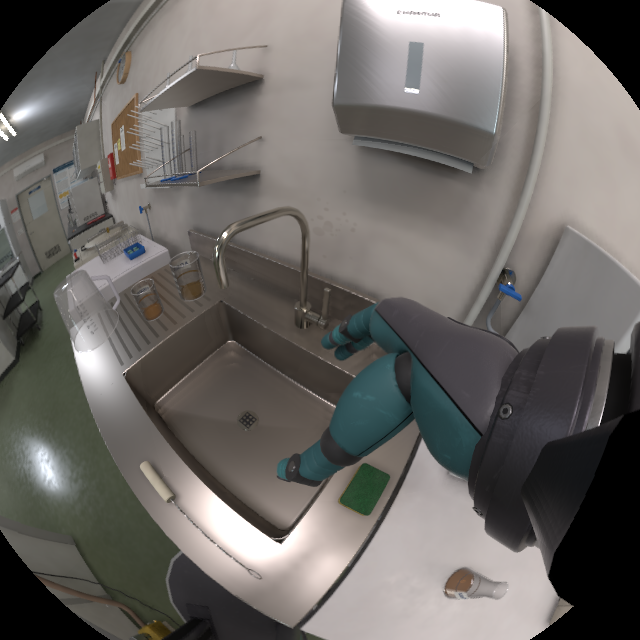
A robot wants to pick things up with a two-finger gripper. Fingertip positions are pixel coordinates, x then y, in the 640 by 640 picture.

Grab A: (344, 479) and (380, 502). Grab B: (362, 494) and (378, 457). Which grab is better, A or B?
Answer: A

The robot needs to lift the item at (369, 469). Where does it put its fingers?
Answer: [[343, 480], [381, 498]]

